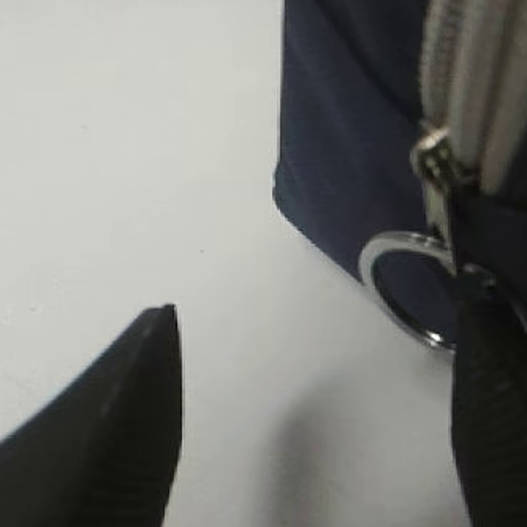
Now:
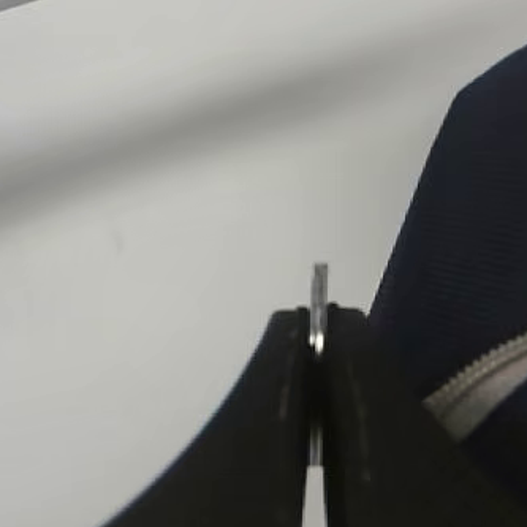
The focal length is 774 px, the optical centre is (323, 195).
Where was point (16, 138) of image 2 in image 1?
out of view
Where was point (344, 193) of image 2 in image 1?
out of view
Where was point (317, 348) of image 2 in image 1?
on the gripper
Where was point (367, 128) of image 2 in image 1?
out of view
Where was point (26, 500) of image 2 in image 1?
out of view
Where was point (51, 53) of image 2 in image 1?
out of view
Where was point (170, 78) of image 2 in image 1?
out of view
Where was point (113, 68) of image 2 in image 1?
out of view
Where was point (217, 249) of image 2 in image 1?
out of view
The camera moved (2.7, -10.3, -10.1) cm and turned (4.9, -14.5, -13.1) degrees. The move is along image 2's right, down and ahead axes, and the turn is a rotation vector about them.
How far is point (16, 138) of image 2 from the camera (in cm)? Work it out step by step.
Same point in image 1: out of view, so can't triangulate
Estimated depth: about 51.9 cm
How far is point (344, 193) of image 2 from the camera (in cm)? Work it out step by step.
Same point in image 1: out of view, so can't triangulate
Estimated depth: about 44.2 cm
